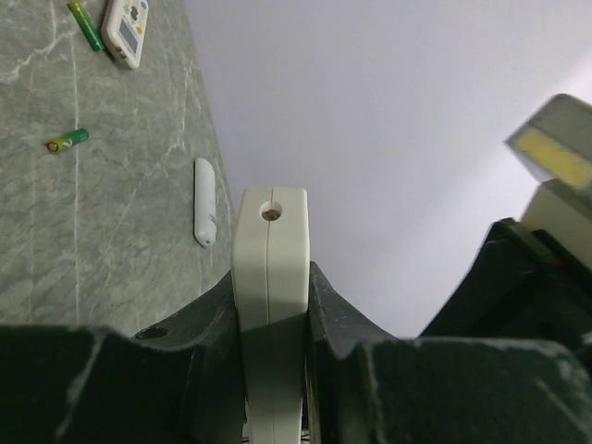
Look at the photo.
At what distance from the camera does the point at (557, 152) appear?

11.6 centimetres.

The slim white cover located at (204, 201) or the white remote control located at (269, 240), which one's closer?

The white remote control.

how far apart the white remote control located at (269, 240) and the slim white cover located at (204, 201)

46.9 centimetres.

